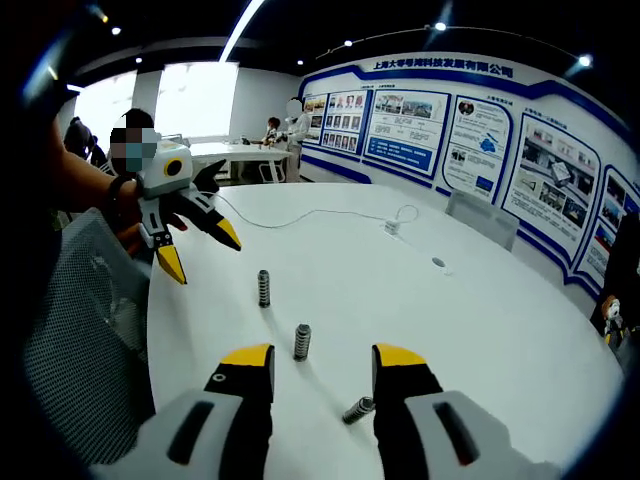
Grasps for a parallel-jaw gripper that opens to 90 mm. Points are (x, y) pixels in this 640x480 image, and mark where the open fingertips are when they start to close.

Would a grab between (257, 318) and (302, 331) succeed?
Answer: No

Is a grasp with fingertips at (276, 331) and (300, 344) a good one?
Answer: No

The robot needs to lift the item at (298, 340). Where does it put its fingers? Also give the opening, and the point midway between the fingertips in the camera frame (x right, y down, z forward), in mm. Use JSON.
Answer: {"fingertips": [[288, 338], [314, 350]], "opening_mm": 31, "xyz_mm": [-24, 103, 207]}

